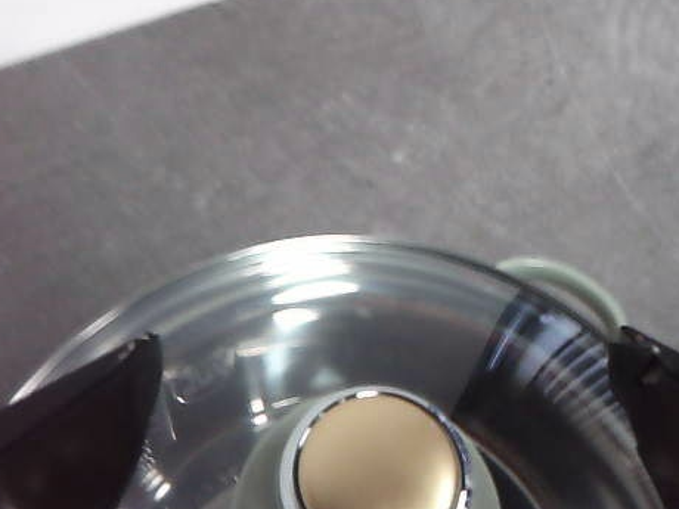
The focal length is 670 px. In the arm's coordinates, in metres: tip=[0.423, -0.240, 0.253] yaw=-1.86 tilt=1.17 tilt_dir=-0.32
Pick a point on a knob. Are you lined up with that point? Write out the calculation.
Knob: pixel (381, 478)
Going straight down, the gripper lands at: (375, 461)
Error right in the picture ≈ 0.001 m
Error up in the picture ≈ -0.005 m
Picture right, in the arm's axes = (cos(yaw), sin(yaw)) = (cos(-1.86), sin(-1.86)) = (-0.285, -0.958)
Picture up, in the arm's axes = (-sin(yaw), cos(yaw)) = (0.958, -0.285)
Move = error right · picture right + error up · picture up = 0.001 · (-0.285, -0.958) + (-0.005) · (0.958, -0.285) = (-0.005, 0.000) m
Target = tip + move = (0.423, -0.240) + (-0.005, 0.000) = (0.418, -0.240) m
Length of the move = √((-0.005)² + 0.000²) = 0.005 m
Lined up (within 0.02 m)? 0.005 < 0.02, so yes
